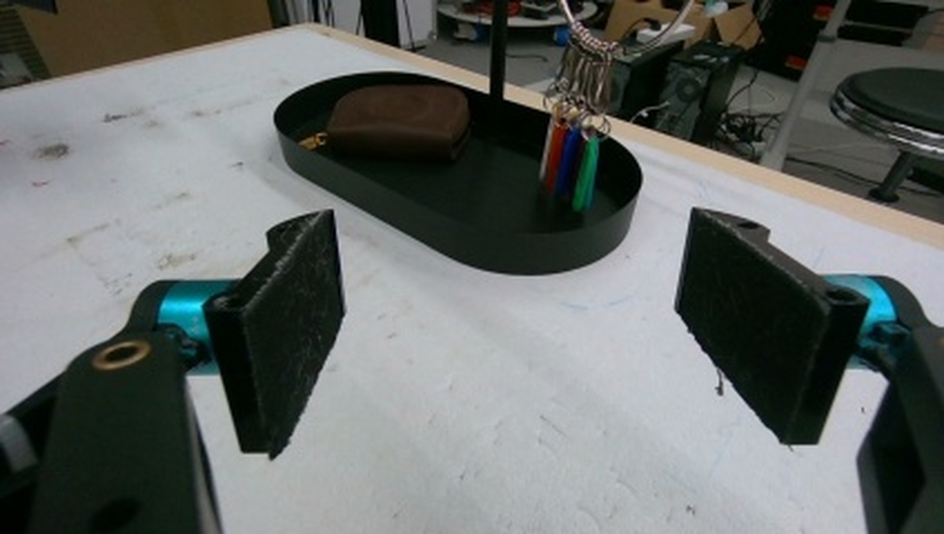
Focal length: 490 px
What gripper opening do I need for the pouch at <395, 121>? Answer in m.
Just about 0.11 m.
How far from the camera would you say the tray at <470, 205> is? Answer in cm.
The tray at <470, 205> sits about 33 cm away.
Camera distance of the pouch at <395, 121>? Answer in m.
Looks like 0.37 m.
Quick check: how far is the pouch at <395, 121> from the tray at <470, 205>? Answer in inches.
roughly 4 in
